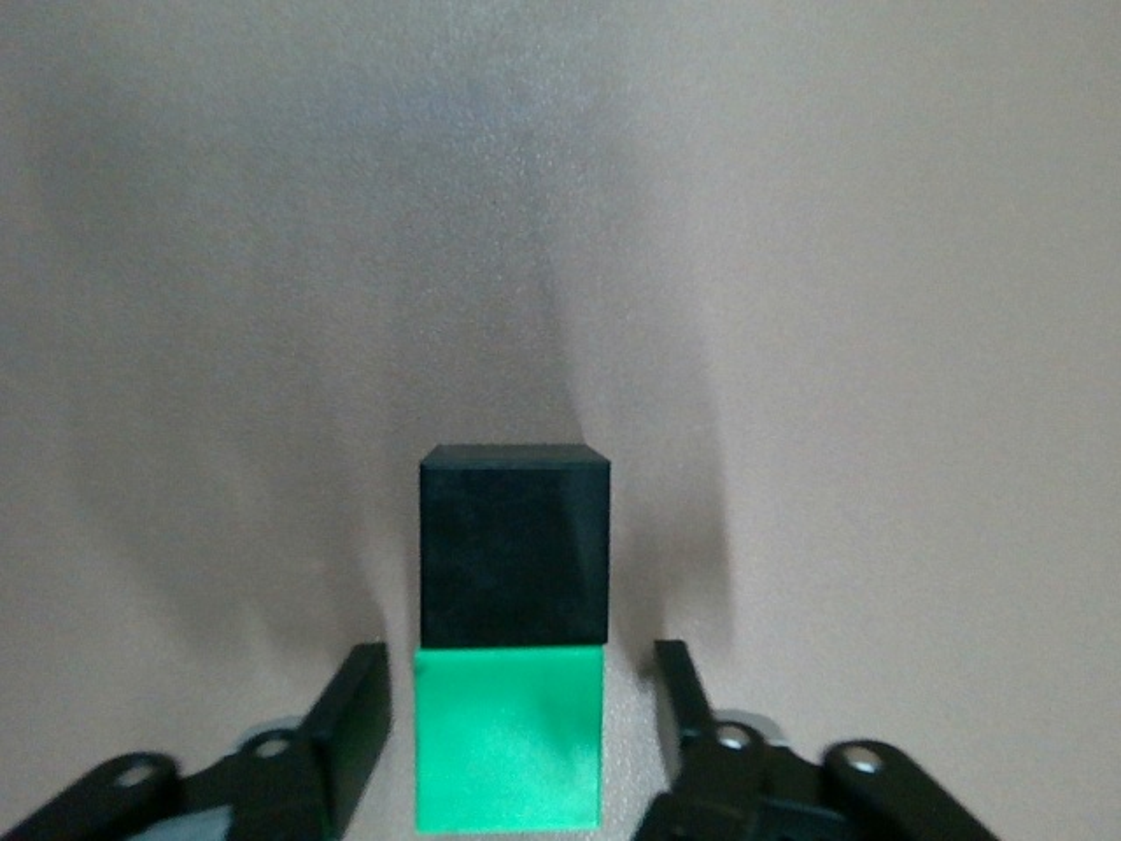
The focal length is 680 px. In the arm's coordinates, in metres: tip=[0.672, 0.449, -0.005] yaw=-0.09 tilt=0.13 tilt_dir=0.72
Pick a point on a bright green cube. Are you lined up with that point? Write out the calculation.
Bright green cube: pixel (508, 717)
Spot straight below the gripper: (520, 670)
Error right in the image ~ -0.003 m
Error up in the image ~ 0.007 m, after correcting for the viewing angle (in raw pixels, the point is below the landing spot)
Image right, in the arm's axes = (cos(yaw), sin(yaw)) = (cos(-0.09), sin(-0.09)) = (0.996, -0.090)
Image up, in the arm's axes = (-sin(yaw), cos(yaw)) = (0.090, 0.996)
Move = error right * image right + error up * image up = -0.003 * (0.996, -0.090) + 0.007 * (0.090, 0.996) = (-0.002, 0.007) m
New position = tip + move = (0.672, 0.449) + (-0.002, 0.007) = (0.670, 0.456) m
Distance to move = sqrt((-0.002)**2 + 0.007**2) = 0.007 m
Lined up (within 0.02 m)? 0.007 < 0.02, so yes
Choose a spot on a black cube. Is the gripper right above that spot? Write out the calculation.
Black cube: pixel (515, 524)
Spot straight below the gripper: (520, 670)
Error right in the image ~ -0.001 m
Error up in the image ~ 0.042 m
Image right, in the arm's axes = (cos(yaw), sin(yaw)) = (cos(-0.09), sin(-0.09)) = (0.996, -0.090)
Image up, in the arm's axes = (-sin(yaw), cos(yaw)) = (0.090, 0.996)
Move = error right * image right + error up * image up = -0.001 * (0.996, -0.090) + 0.042 * (0.090, 0.996) = (0.003, 0.042) m
New position = tip + move = (0.672, 0.449) + (0.003, 0.042) = (0.675, 0.491) m
Distance to move = sqrt(0.003**2 + 0.042**2) = 0.042 m
Lined up (within 0.02 m)? 0.042 >= 0.02, so no
